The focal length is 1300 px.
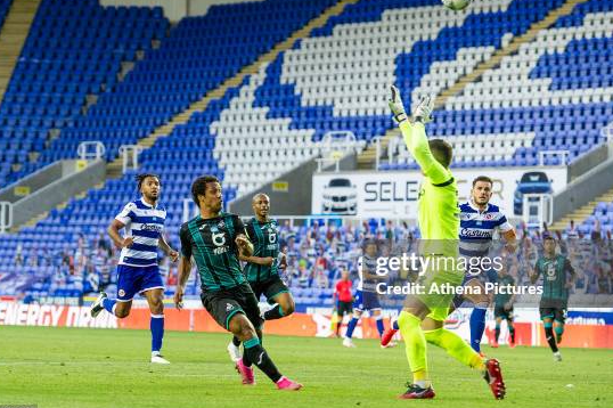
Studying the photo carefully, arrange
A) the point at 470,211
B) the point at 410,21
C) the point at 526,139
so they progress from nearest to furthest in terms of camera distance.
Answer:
the point at 470,211
the point at 526,139
the point at 410,21

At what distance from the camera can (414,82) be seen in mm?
42216

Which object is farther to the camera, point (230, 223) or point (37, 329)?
point (37, 329)

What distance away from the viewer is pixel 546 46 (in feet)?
132

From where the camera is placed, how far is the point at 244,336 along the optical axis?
12.2 metres

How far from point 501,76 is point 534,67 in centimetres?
109

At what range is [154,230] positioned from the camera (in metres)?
17.6

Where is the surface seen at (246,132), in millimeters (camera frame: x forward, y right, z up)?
(43914, -2023, 2408)

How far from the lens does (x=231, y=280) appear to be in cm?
1274

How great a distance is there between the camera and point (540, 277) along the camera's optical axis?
25.4 meters

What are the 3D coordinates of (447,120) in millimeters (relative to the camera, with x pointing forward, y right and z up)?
(39759, 4305, 2562)

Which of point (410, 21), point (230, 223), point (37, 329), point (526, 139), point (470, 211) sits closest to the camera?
point (230, 223)

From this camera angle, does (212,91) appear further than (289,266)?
Yes

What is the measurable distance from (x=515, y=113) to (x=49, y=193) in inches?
648

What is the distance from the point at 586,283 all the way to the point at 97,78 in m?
26.6

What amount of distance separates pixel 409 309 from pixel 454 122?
28.2 metres

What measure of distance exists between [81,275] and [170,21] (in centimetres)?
1701

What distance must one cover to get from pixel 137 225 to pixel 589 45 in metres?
24.8

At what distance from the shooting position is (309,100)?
44.0 metres

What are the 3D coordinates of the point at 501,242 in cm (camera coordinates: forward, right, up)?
(2959, 445, -87)

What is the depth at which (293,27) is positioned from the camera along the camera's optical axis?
4771 cm

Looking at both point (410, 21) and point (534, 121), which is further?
point (410, 21)

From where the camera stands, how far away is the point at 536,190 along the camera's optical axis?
111 ft
